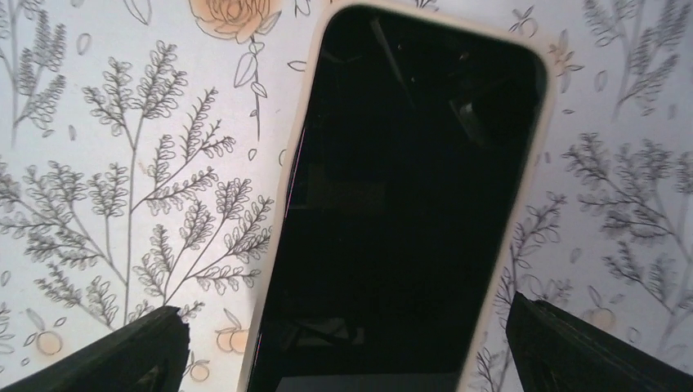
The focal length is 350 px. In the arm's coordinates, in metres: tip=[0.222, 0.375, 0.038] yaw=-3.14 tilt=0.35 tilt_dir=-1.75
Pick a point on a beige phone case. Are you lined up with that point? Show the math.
Beige phone case: at (465, 28)
Where the gripper would land: (350, 285)
Gap right in the image ≈ 0.038 m
Gap up in the image ≈ 0.087 m
Image right, in the arm's axes = (cos(yaw), sin(yaw)) = (cos(-3.14), sin(-3.14)) = (-1.000, -0.002)
Image up, in the arm's axes = (-sin(yaw), cos(yaw)) = (0.002, -1.000)
Move = gap right * image right + gap up * image up = 0.038 * (-1.000, -0.002) + 0.087 * (0.002, -1.000) = (-0.038, -0.087) m
Goal = tip + move = (0.222, 0.375) + (-0.038, -0.087) = (0.184, 0.288) m
Distance to move = sqrt((-0.038)^2 + (-0.087)^2) = 0.095 m
Lined up (within 0.02 m)? 0.095 >= 0.02, so no
